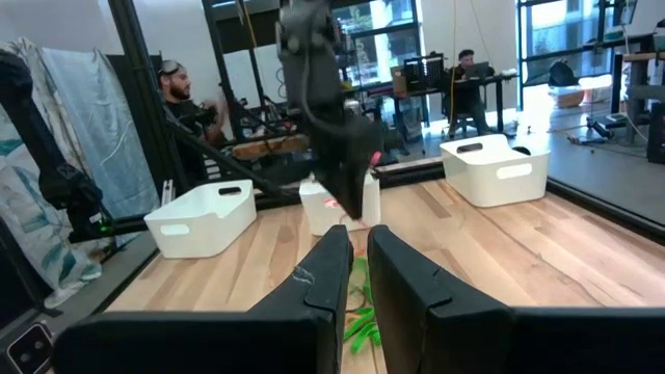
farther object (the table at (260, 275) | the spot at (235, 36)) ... the spot at (235, 36)
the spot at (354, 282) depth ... 0.44 m
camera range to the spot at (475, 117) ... 3.55 m
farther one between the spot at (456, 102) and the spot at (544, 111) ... the spot at (544, 111)
